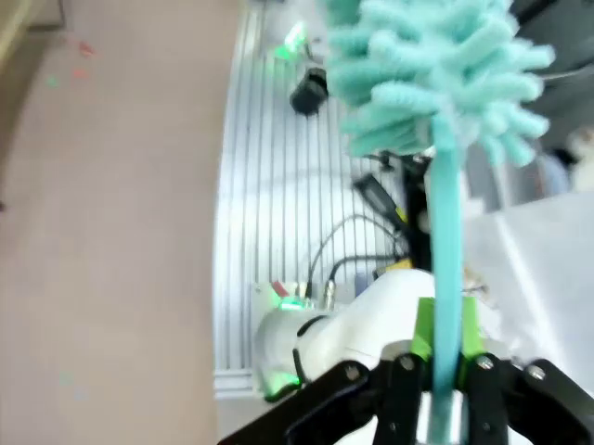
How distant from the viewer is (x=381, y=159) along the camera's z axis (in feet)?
3.015

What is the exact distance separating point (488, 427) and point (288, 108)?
836 millimetres

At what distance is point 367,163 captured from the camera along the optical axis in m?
0.892

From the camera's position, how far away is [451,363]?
0.105 metres

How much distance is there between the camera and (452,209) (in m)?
0.107

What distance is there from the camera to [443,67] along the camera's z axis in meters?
0.099

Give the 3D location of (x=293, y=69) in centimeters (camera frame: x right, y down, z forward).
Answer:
(1.2, -44.8, 87.1)

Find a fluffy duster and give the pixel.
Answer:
(427, 69)

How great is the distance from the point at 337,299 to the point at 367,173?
0.376 meters

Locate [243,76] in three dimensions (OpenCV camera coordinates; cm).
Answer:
(-11.6, -39.0, 79.1)

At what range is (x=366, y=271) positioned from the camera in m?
0.740

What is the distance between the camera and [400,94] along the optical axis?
10.0cm

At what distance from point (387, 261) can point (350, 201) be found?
172 mm

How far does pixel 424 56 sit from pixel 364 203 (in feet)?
2.447

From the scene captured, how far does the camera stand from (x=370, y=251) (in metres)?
0.775
